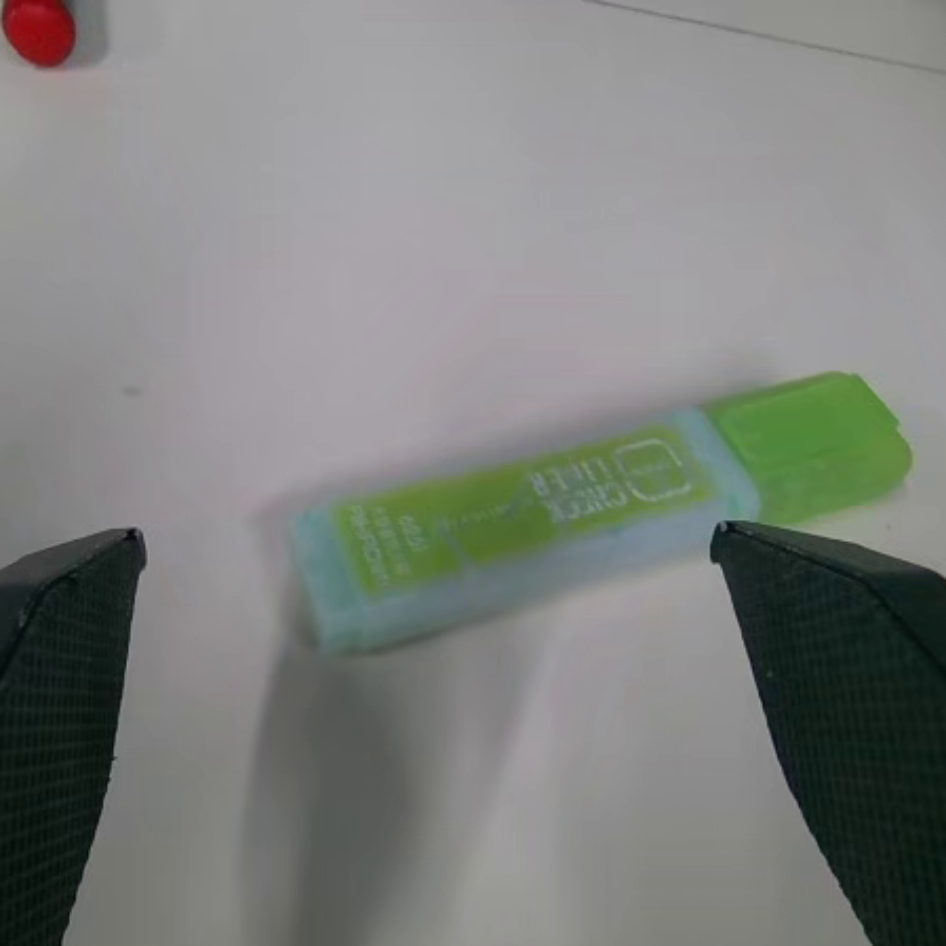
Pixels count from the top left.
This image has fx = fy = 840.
**Please estimate the real-world length of the green highlighter at 595,513, taking its longest visible dimension.
a) 11.7 centimetres
b) 6.3 centimetres**
a)

**is the green highlighter at 595,513 thinner than 3.8 centimetres across
a) Yes
b) No**
a)

